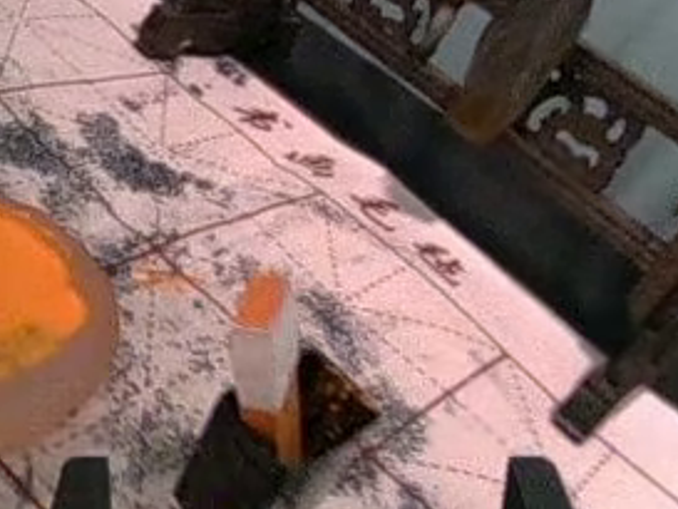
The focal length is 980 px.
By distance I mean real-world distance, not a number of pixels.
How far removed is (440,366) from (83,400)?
13.9 cm

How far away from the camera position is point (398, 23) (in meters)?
0.428

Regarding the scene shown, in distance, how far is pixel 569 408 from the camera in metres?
0.356

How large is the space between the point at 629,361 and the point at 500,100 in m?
0.105

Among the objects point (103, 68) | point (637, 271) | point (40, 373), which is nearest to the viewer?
point (40, 373)

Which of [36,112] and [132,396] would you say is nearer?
[132,396]

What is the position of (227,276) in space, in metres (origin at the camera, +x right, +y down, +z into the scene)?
(-0.039, 0.007, 0.339)

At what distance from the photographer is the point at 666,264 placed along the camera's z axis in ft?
1.208

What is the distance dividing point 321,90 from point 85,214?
19.7 centimetres

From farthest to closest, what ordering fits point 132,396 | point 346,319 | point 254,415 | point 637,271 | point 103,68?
point 637,271 > point 103,68 > point 346,319 > point 132,396 > point 254,415

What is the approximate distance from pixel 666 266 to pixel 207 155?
183 mm

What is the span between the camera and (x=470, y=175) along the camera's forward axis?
49.5 cm

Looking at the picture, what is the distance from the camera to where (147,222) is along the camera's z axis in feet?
1.138

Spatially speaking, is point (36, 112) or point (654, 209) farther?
point (654, 209)

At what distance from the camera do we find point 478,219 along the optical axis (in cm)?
45.7

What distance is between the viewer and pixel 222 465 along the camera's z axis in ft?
0.782

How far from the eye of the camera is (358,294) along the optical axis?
0.367 m

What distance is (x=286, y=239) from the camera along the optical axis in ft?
1.226

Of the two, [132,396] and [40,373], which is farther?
[132,396]

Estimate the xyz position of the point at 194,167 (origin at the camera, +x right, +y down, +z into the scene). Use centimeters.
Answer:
(-5.8, -3.5, 39.0)

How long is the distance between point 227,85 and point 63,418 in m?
0.242

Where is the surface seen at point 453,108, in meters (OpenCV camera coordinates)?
(0.044, -0.058, 0.386)

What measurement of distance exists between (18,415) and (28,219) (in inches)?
2.82
